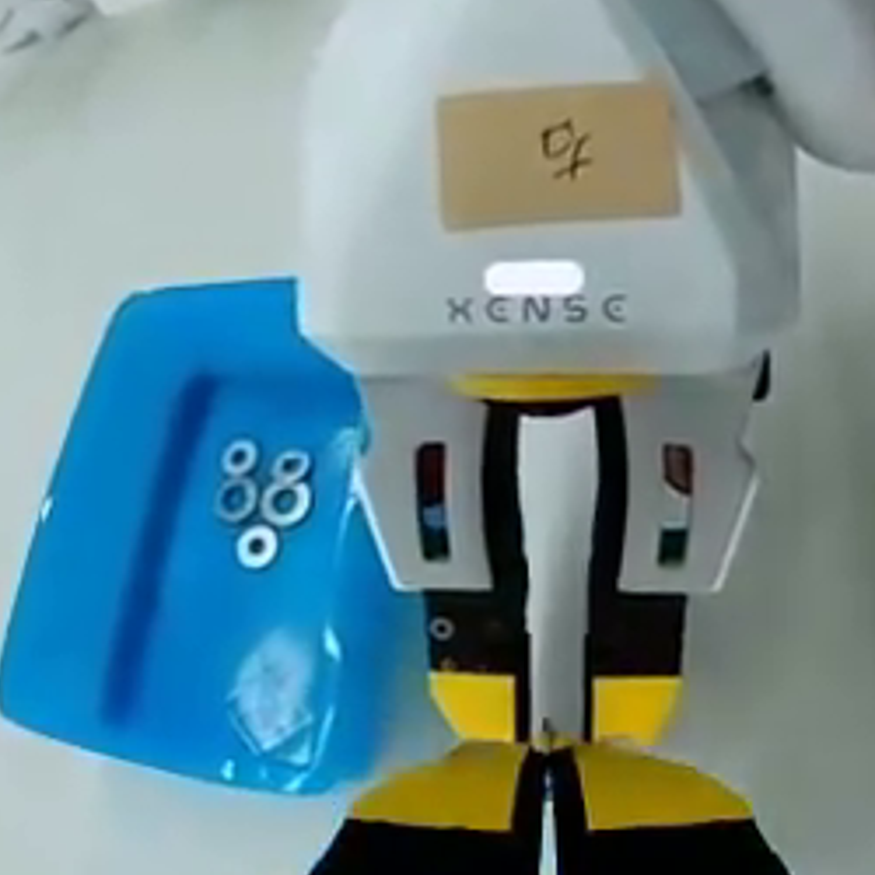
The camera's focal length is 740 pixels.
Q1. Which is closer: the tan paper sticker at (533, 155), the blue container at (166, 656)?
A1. The tan paper sticker.

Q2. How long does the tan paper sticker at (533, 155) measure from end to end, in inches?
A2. About 1.0 inches.

